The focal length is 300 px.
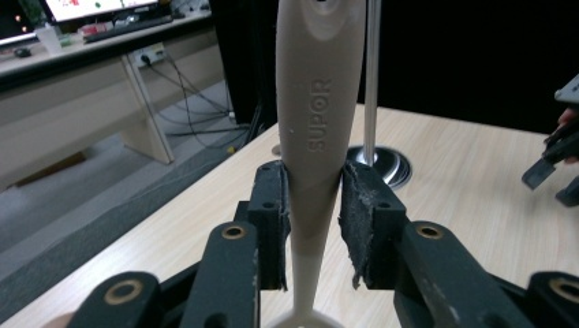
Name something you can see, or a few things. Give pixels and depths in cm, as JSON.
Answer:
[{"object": "handle", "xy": [310, 137], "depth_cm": 9.4}]

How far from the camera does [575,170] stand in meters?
0.474

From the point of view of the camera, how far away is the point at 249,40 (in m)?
1.637

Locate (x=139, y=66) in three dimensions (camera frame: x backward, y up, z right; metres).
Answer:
(-1.617, 0.538, -0.821)

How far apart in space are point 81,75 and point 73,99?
0.118m

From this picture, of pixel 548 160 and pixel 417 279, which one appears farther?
pixel 548 160

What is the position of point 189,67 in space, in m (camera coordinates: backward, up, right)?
(-1.856, 0.607, -0.631)

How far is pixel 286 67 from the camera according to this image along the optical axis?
86 millimetres

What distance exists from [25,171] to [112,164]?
66.1cm

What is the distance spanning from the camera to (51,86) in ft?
4.342

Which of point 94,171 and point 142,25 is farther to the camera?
point 94,171

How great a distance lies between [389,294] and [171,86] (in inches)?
70.89

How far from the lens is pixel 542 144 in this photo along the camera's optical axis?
0.537 m

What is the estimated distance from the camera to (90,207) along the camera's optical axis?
162.9cm

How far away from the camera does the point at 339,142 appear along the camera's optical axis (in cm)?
9.6

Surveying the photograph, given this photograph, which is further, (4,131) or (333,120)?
(4,131)

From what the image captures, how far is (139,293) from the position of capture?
5.6 cm

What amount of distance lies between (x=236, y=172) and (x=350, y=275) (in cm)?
29.1
